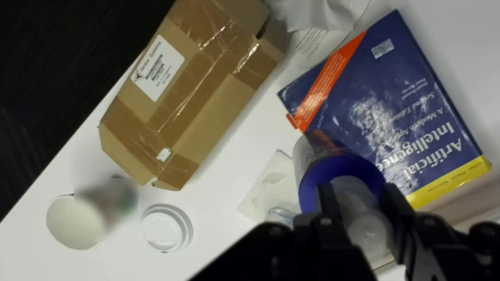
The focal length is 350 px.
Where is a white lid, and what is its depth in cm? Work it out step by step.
Position in the image: (74, 218)
Endpoints: (50, 206), (100, 239)
Size in the image = sqrt((100 - 50)**2 + (239 - 206)**2) = 60 px
Actual size ~ 8.2 cm
Distance = focal length * actual size / size in the image = 350 * 8.2 / 60 = 47.8 cm
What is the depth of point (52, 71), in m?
1.383
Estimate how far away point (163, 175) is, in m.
0.511
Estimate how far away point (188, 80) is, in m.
0.466
